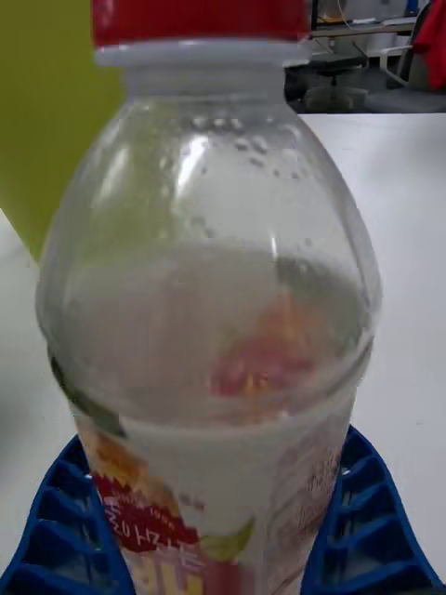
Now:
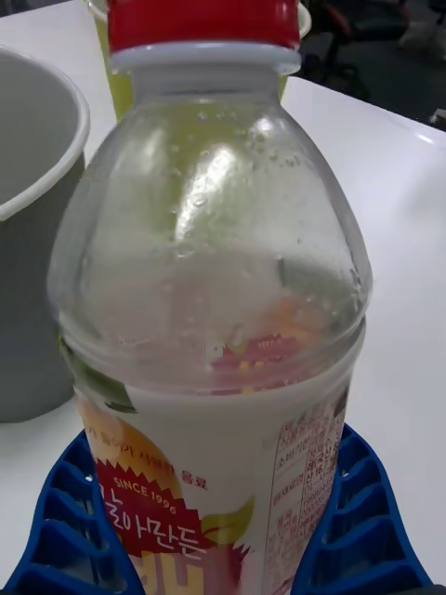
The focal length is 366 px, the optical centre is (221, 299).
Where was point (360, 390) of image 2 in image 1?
[400, 393]
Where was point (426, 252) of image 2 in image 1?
[408, 205]
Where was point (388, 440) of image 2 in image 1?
out of view
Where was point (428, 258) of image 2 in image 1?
[415, 210]
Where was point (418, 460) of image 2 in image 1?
out of view
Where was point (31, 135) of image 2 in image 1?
out of view
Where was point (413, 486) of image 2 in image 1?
out of view
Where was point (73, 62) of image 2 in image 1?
out of view
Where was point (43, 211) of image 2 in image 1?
out of view
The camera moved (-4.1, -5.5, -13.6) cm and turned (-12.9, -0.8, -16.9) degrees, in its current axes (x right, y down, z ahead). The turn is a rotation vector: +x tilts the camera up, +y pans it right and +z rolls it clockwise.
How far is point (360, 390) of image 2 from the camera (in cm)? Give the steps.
Match in image 1: (400, 393)
Lens distortion: small
Without the rotation = (400, 393) rotated by (12.9, 0.8, 16.9) degrees = (376, 356)
Parallax in y = 356 - 390 = -34 px
Pixels from centre = 356 - 299 = 57 px
Depth = (focal length * move down - pixels from centre * move ahead) / parallax = (366 * (-5.5) - 57 * (-13.6)) / (-34) = (-2013 - (-775.2)) / (-34) = -1237.8 / (-34) = 36.4 cm
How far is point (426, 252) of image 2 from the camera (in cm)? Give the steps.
Match in image 1: (408, 205)
Lens distortion: small
Without the rotation = (408, 205) rotated by (12.9, 0.8, 16.9) degrees = (461, 177)
Parallax in y = 177 - 252 = -75 px
Pixels from centre = 177 - 299 = -122 px
Depth = (focal length * move down - pixels from centre * move ahead) / parallax = (366 * (-5.5) - (-122) * (-13.6)) / (-75) = (-2013 - 1659.2) / (-75) = -3672.2 / (-75) = 49.0 cm
